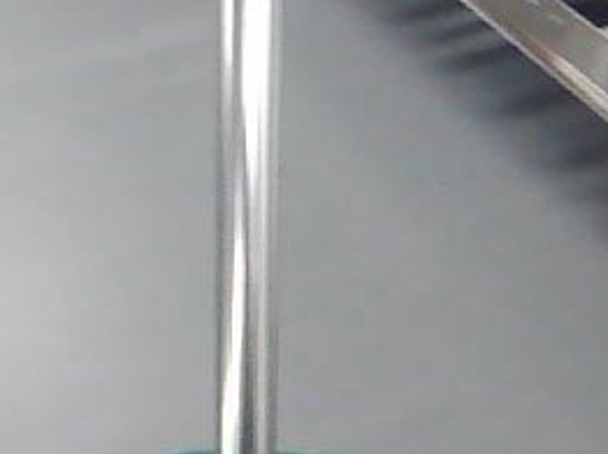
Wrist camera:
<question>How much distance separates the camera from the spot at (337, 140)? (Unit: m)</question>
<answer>1.981 meters</answer>
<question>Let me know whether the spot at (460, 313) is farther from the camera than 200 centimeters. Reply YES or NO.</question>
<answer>NO</answer>
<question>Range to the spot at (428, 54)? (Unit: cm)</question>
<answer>218.2 centimeters</answer>
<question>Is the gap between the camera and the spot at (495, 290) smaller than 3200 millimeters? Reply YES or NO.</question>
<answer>YES</answer>
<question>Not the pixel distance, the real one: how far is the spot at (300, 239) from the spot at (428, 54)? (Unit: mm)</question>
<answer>576 millimeters</answer>
